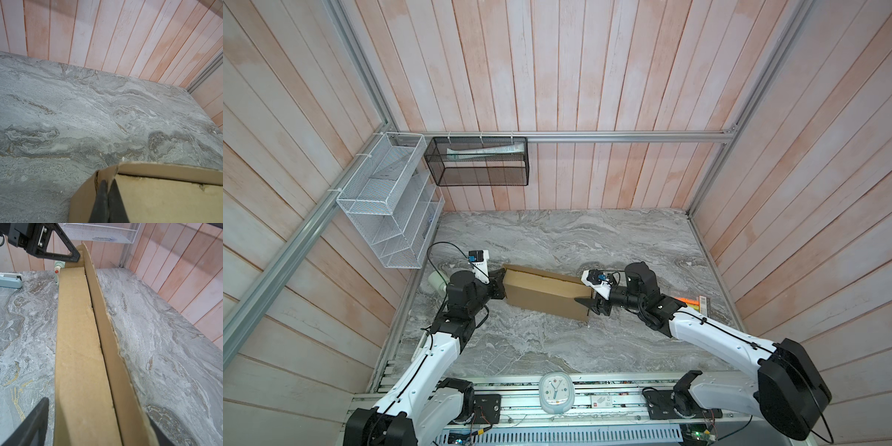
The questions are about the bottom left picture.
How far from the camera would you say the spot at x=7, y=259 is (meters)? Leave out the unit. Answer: 0.466
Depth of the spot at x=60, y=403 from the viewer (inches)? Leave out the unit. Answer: 3.5
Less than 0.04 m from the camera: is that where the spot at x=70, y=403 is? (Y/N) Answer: N
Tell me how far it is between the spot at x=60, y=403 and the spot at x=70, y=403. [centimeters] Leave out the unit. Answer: 0.8
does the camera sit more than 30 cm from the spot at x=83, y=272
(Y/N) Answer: N
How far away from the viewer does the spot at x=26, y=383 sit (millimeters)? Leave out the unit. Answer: 232
